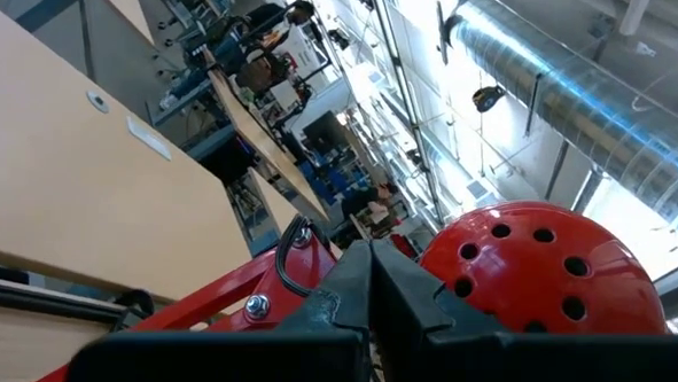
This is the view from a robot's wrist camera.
Measured from the camera, the closer of the point at [660, 68] and the point at [40, 352] is the point at [40, 352].
Looking at the point at [251, 158] and the point at [259, 241], what sits nearer the lens is the point at [259, 241].
Seen from the camera, the point at [135, 149] lies at a depth of 1.14 meters.
Between the point at [612, 4] and the point at [275, 38], the nearer to the camera turns out to be the point at [612, 4].
Measured in 3D, the distance from the point at [259, 241] to the point at [135, 149] is 1.40 meters.
distance from the point at [660, 68] to the point at [612, 4] is roughly 0.53 meters
Going straight from the point at [40, 352] to the point at [251, 158] covers 2.85 meters.
